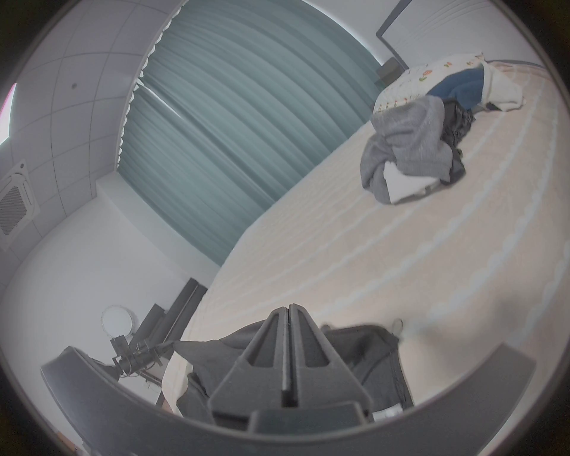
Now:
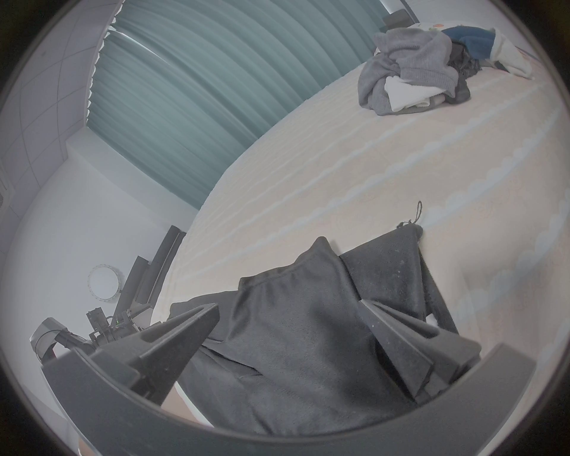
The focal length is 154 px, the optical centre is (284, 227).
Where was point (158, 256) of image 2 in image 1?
[175, 308]
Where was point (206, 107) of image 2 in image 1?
[227, 171]
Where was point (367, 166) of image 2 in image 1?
[368, 268]
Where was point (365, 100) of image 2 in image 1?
[367, 184]
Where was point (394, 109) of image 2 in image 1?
[392, 201]
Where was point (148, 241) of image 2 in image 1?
[166, 291]
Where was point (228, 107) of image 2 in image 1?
[247, 173]
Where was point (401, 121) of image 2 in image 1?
[399, 213]
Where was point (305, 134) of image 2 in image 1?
[316, 214]
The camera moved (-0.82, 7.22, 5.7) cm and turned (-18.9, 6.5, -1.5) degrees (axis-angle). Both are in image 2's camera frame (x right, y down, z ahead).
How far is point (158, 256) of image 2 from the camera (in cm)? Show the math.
Same point in image 1: (175, 308)
Lens distortion: too large to triangulate
Depth ≈ 175.8 cm
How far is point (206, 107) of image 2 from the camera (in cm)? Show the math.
Same point in image 1: (227, 171)
Lens distortion: too large to triangulate
Depth ≈ 114.4 cm
